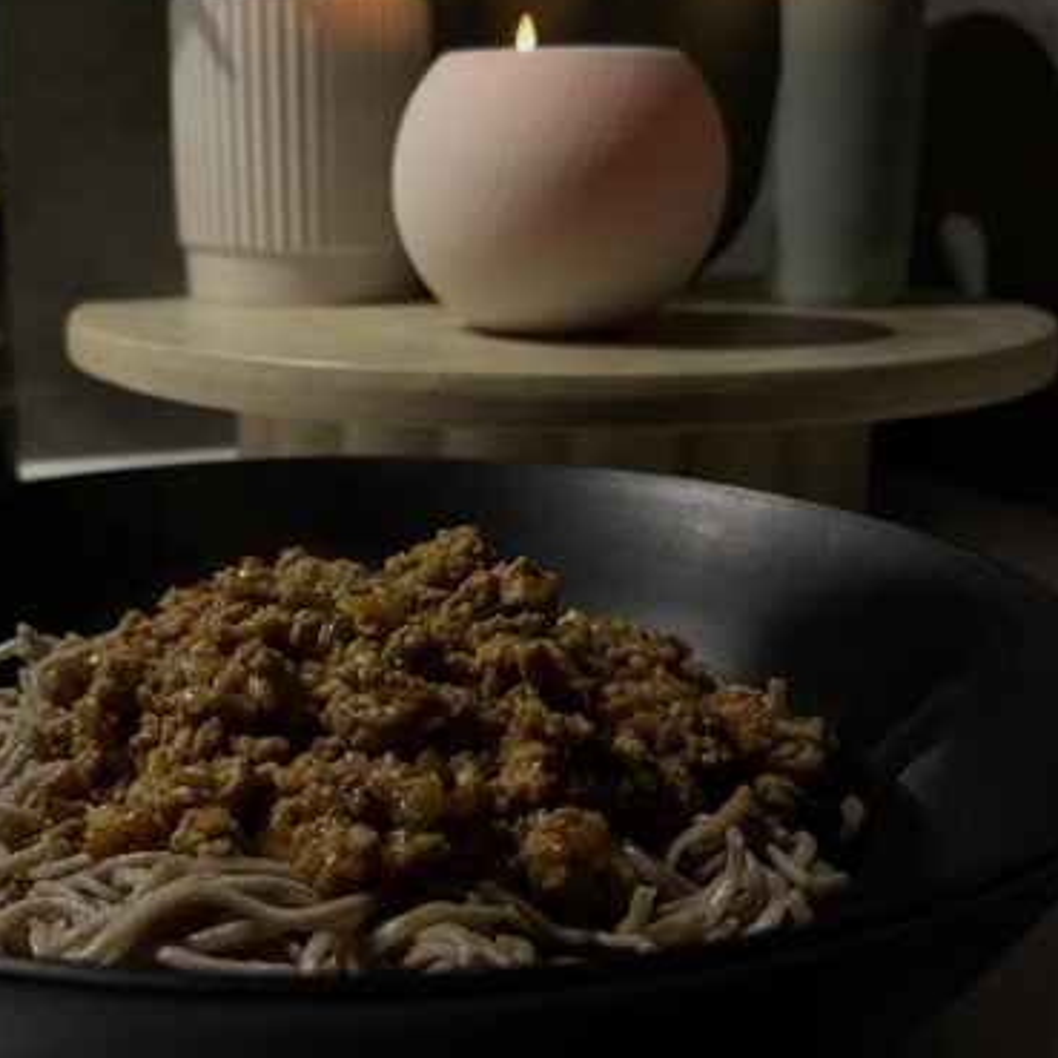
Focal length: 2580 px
Give the 3D distance separating the beige pedestal stand @ 583,385 and the ribbed white planter @ 291,139. [millimetres] 199 mm.
The lit candle @ 557,182 is how far from the surface at 529,182, in millimetres? 9 mm.
Find the distance between the surface at 732,764 and the surface at 219,41. [millimetres] 383 mm.
How far does the lit candle @ 557,182 lie from the point of view of this shot, in millimetres? 764 mm.
How far is the ribbed white planter @ 291,139 beyond the surface at 1004,643 as seen from the camera, in millimetres? 309 mm.
